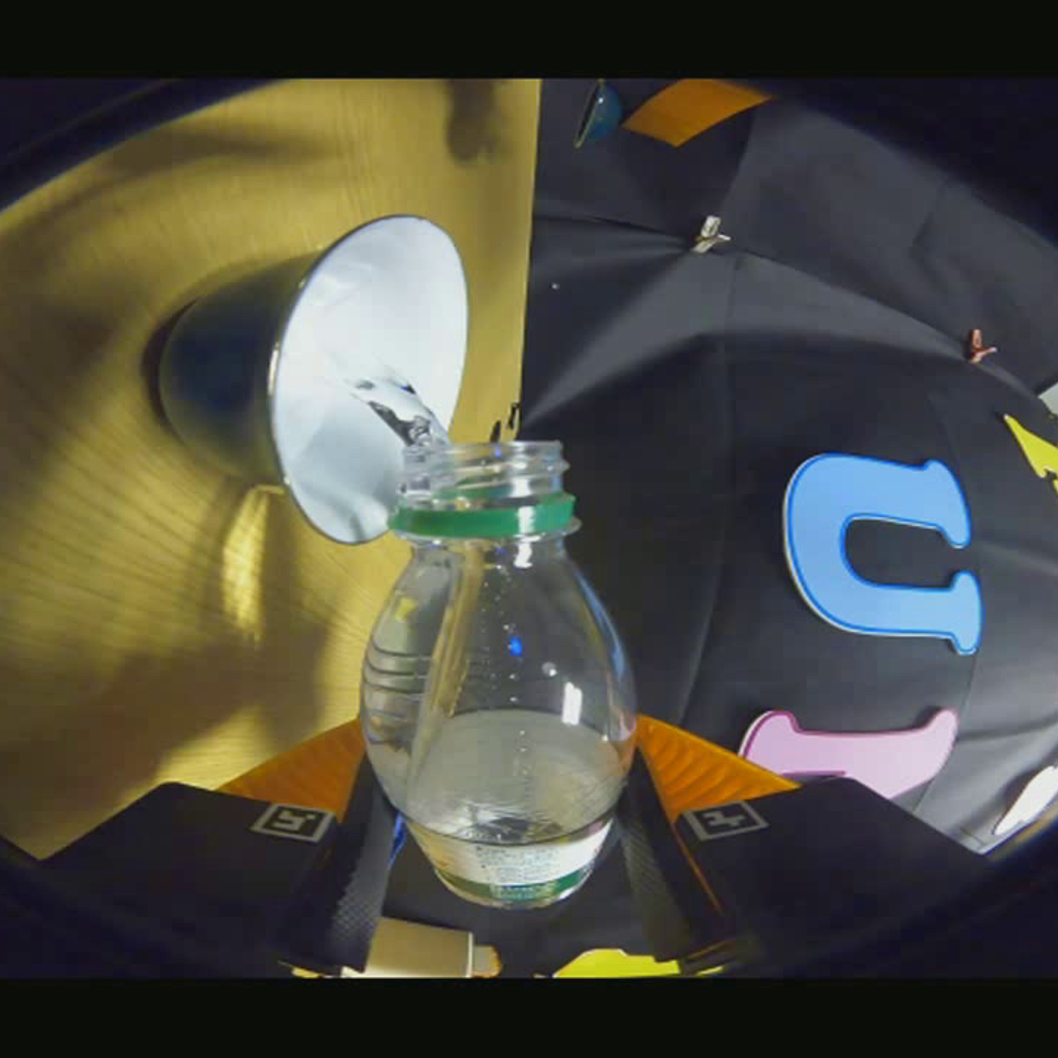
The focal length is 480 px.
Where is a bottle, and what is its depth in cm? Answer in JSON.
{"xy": [497, 710], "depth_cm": 9.0}
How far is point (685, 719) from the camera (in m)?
0.431
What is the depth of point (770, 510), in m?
0.519
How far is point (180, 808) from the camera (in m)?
0.070
